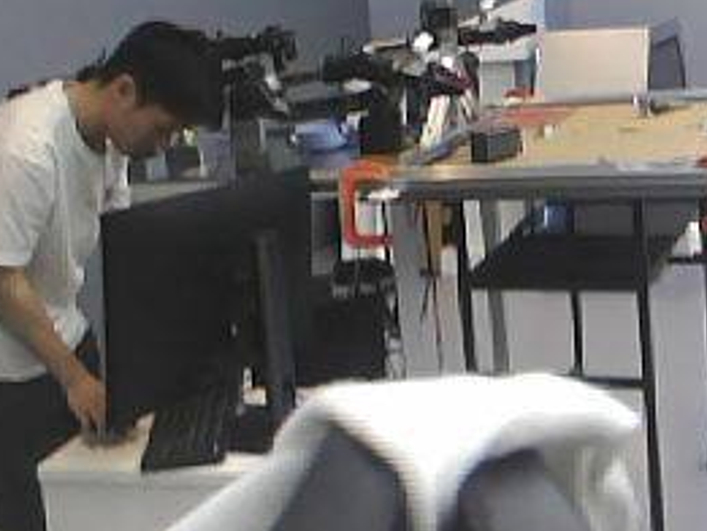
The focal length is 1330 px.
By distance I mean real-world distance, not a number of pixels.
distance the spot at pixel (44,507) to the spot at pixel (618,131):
1.3 meters
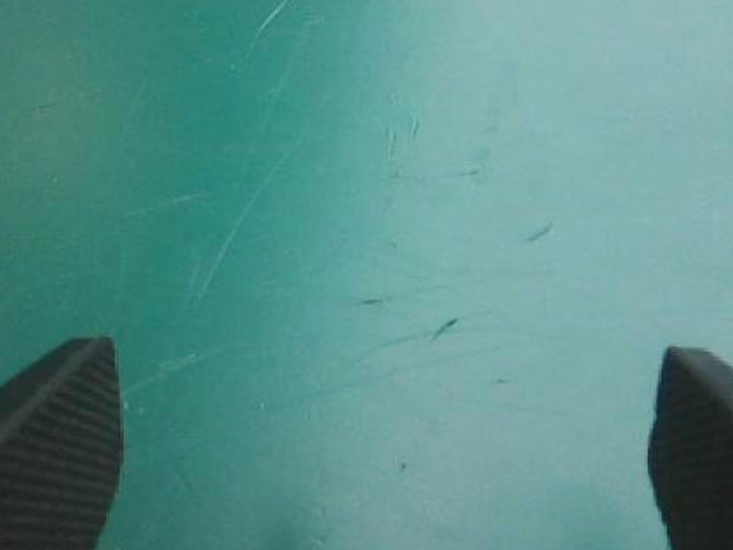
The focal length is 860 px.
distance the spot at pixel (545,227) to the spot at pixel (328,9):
0.1 meters
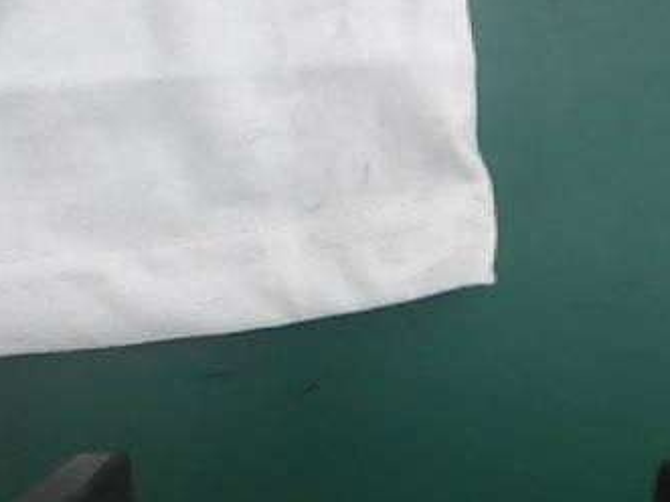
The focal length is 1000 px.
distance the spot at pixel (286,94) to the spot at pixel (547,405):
0.1 meters
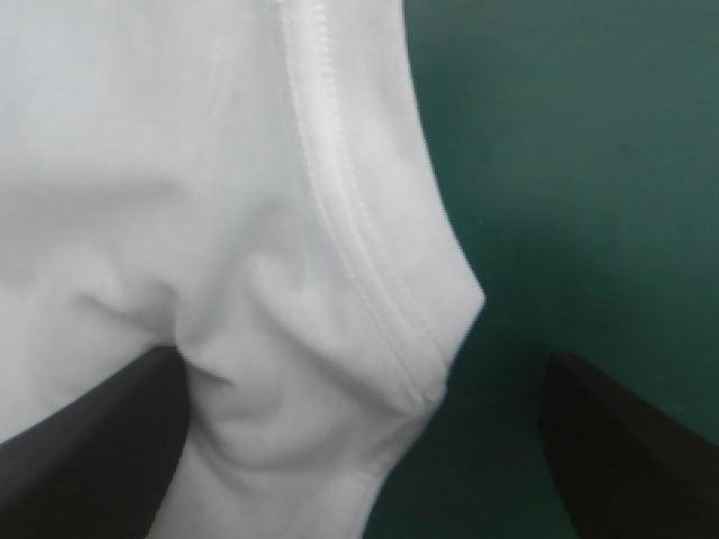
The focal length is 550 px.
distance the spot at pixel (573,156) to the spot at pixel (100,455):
0.1 meters
